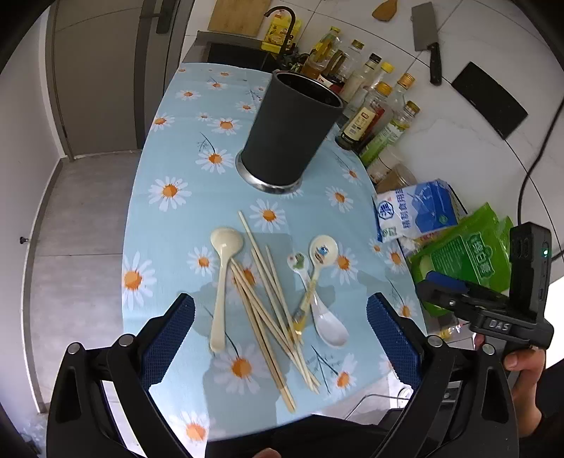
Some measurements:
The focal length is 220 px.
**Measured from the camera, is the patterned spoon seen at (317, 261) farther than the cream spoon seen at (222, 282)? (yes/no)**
Yes.

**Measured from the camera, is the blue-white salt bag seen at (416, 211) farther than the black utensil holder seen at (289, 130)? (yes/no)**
Yes.

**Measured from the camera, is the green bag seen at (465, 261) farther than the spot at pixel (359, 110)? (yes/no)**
No.

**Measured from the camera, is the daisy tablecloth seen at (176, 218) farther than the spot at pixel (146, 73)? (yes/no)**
No.

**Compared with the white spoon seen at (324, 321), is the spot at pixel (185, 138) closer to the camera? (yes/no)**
No.

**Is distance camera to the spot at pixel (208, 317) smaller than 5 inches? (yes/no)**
No.

